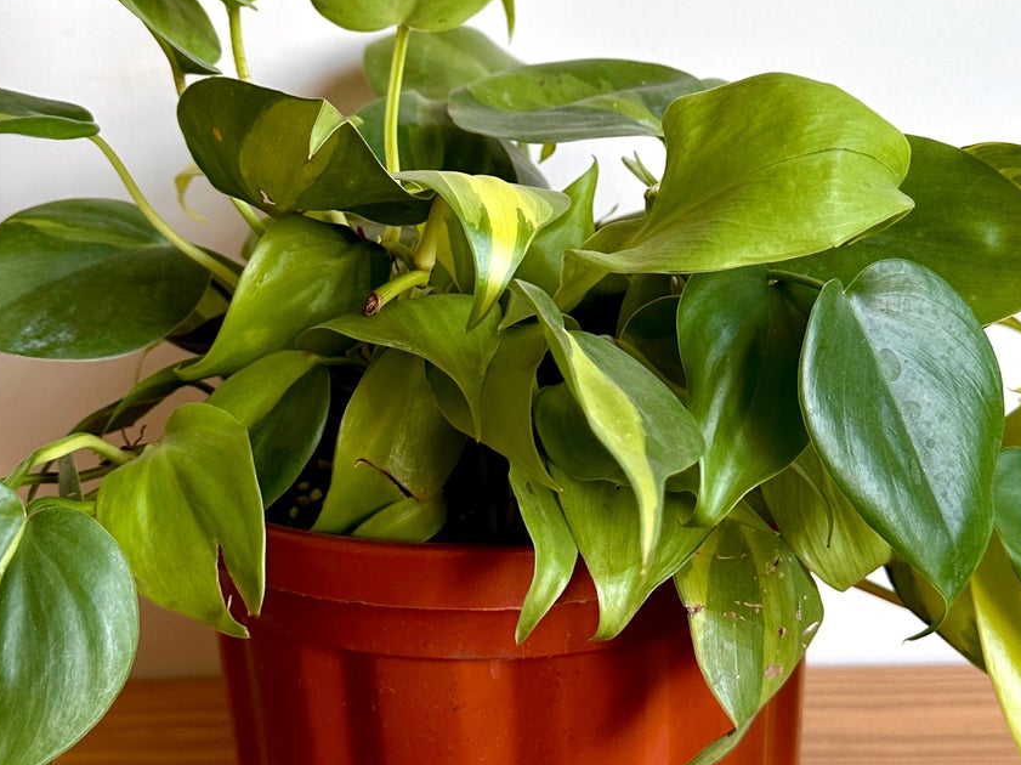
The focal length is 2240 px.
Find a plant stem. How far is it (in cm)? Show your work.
Pixel: (163, 225)
Edge pixels: (90, 137), (232, 292)
Size in the image = √((232 - 90)² + (292 - 137)²) = 210 px
Physical size ≈ 6.0 cm
Depth = focal length × physical size / size in the image = 2240 × 6.0 / 210 = 64.0 cm
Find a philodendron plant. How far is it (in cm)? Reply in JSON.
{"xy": [538, 385], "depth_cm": 56.1}
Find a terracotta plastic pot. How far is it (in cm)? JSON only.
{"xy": [487, 760], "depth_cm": 59.5}
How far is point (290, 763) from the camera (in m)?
0.625
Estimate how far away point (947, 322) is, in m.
0.513
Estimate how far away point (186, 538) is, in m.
0.544
